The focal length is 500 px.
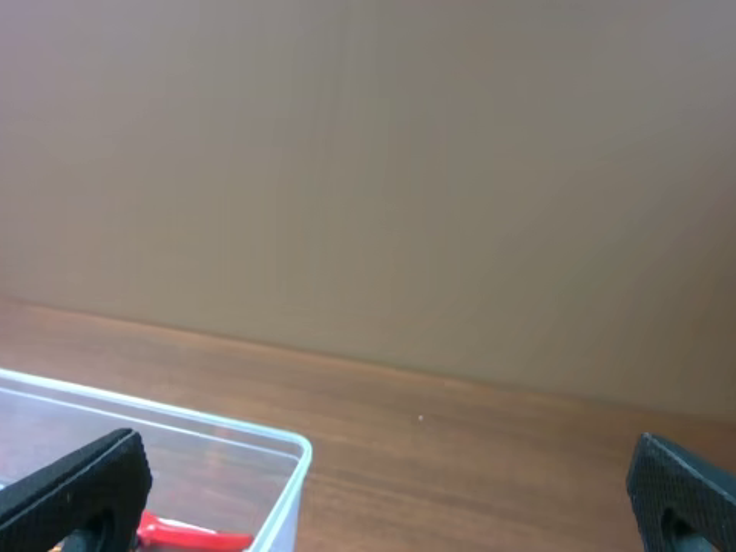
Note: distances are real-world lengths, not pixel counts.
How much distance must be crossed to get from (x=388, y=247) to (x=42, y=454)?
1.334ft

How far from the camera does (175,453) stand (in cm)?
37.6

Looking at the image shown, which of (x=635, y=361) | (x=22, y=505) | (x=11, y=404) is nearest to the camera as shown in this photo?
(x=22, y=505)

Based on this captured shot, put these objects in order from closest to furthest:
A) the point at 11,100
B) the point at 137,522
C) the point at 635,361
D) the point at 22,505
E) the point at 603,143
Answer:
the point at 22,505 < the point at 137,522 < the point at 603,143 < the point at 635,361 < the point at 11,100

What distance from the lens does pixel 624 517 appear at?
0.429m

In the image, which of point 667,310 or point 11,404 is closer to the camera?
point 11,404

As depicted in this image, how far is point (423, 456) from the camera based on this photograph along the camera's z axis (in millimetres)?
494

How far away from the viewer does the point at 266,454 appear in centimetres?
35.5

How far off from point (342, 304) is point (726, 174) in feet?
1.547

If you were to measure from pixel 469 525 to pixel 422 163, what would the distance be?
38.9cm

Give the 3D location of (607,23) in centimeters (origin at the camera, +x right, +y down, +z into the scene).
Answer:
(25.1, -26.4, 50.3)

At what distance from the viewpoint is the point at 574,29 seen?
1.682 ft

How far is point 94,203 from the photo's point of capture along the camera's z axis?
0.718m

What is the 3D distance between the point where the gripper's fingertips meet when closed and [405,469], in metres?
0.410

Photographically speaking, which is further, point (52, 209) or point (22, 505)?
point (52, 209)

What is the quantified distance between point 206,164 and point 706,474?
66.9 centimetres

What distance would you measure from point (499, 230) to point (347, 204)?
0.191 metres

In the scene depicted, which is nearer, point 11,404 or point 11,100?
point 11,404

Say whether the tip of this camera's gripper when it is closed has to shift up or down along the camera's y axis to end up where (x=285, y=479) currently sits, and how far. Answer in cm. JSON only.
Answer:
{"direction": "down", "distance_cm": 11.0}

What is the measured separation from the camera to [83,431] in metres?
0.390

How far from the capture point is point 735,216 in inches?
20.68

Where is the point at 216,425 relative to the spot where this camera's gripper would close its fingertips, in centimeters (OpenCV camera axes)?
(-11.3, 7.3, 26.8)

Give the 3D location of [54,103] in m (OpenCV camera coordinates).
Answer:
(-0.424, -0.234, 0.688)

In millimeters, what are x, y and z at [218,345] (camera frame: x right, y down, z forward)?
(-205, 96, 698)

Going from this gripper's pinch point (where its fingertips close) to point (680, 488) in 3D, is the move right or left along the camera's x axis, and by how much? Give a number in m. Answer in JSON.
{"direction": "right", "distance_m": 0.046}

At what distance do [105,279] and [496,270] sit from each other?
56.5 centimetres

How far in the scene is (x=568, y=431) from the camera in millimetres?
552
